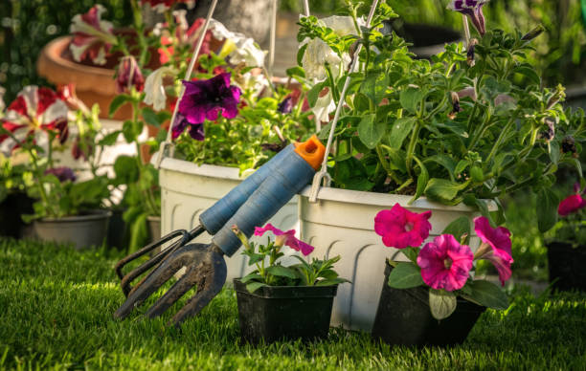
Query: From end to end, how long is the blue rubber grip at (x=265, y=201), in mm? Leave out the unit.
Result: 127
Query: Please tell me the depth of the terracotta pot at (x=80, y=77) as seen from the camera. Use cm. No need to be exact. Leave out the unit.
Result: 168
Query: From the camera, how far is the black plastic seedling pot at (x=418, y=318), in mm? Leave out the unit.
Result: 966
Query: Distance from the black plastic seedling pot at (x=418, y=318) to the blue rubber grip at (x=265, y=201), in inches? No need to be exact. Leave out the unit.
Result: 8
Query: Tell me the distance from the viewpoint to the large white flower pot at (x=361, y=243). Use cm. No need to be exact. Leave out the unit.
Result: 103
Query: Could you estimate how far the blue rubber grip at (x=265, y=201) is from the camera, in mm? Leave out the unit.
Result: 1034
